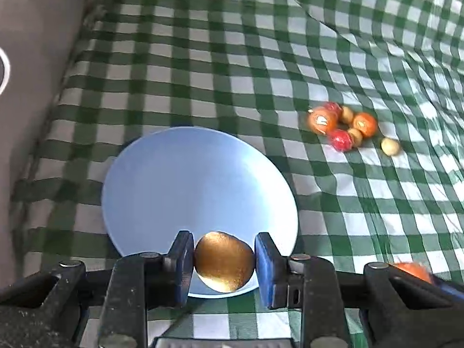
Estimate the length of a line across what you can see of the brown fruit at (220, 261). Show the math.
Physical size ~ 2.4 cm
Edges: (195, 247), (250, 278)
Apparent size = sqrt((250 - 195)**2 + (278 - 247)**2) = 63 px
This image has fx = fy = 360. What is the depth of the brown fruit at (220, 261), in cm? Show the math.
Distance from the camera = focal length * physical size / apparent size = 360 * 2.4 / 63 = 13.7 cm
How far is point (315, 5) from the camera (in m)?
0.646
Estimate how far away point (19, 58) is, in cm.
28.7
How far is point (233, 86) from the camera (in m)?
0.509
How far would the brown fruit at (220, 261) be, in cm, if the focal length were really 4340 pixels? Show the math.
Distance from the camera = focal length * physical size / apparent size = 4340 * 2.4 / 63 = 165.3 cm
